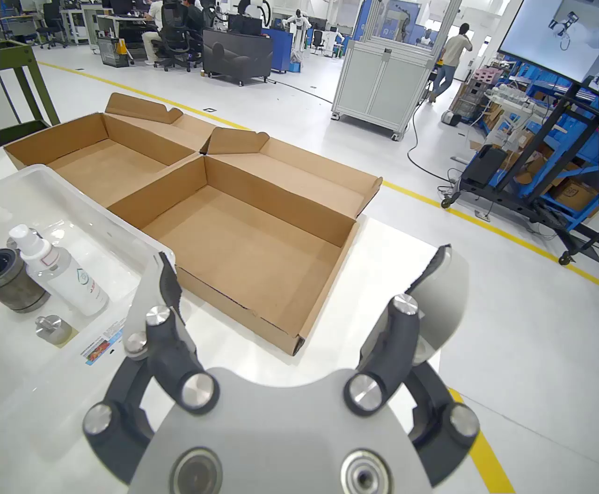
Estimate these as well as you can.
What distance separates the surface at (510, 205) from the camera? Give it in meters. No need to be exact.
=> 1.62 meters
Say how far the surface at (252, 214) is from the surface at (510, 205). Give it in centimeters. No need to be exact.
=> 217 centimeters
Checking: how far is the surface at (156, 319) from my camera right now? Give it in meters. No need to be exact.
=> 0.08 meters
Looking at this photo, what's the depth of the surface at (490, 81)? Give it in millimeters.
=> 3264 millimeters
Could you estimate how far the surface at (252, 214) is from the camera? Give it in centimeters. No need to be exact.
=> 44 centimeters
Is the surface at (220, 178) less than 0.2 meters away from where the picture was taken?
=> no
